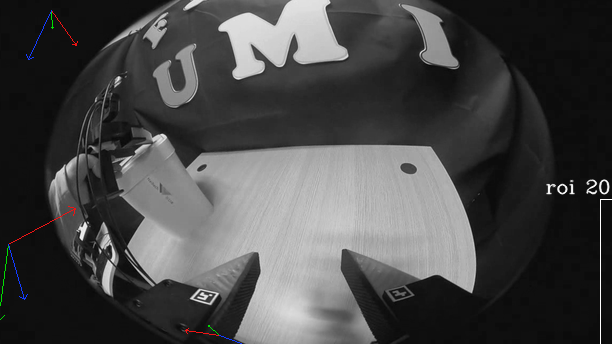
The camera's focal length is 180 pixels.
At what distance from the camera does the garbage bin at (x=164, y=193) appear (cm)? 32.5 cm
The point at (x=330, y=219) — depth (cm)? 41.5 cm
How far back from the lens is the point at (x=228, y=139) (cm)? 71.8 cm
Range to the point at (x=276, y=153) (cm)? 71.2 cm
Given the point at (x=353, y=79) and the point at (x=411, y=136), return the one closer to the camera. the point at (x=353, y=79)
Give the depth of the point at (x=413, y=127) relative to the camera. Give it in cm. 50.7 cm
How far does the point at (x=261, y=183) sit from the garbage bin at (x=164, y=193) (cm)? 32.4 cm
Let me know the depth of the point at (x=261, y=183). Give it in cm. 57.0 cm
